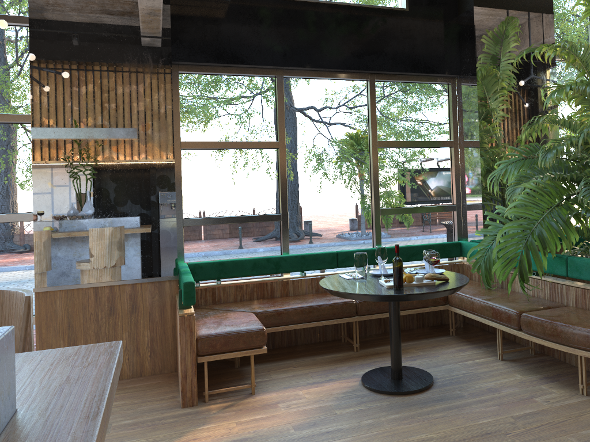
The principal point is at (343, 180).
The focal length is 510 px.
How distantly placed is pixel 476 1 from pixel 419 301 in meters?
3.10

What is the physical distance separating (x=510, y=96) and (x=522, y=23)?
82cm

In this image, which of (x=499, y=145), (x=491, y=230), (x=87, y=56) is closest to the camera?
(x=87, y=56)

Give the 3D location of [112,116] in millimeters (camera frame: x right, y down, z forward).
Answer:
(-1844, -507, 4078)

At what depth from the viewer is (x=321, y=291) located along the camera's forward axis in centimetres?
486

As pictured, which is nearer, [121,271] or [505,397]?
[505,397]

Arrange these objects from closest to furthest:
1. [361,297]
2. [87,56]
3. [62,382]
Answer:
[62,382], [361,297], [87,56]

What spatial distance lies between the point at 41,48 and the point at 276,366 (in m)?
3.11

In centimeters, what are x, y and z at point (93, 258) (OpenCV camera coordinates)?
(-195, 61, 399)

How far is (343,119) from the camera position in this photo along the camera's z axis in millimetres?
5206

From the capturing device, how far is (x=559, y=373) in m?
3.80

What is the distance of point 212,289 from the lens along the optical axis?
4526 mm

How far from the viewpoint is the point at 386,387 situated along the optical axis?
3.62 m

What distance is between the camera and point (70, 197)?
3.96 m

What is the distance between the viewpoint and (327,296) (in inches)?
182

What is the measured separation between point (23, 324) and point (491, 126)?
4.56 meters

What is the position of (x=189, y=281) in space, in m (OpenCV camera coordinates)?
(-1.05, 0.69, 3.49)

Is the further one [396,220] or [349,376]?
[396,220]

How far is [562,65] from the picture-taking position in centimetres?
619

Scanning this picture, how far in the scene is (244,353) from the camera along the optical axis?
3.60 metres

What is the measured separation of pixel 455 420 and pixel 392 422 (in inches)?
15.1

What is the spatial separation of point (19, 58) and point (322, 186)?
2842mm
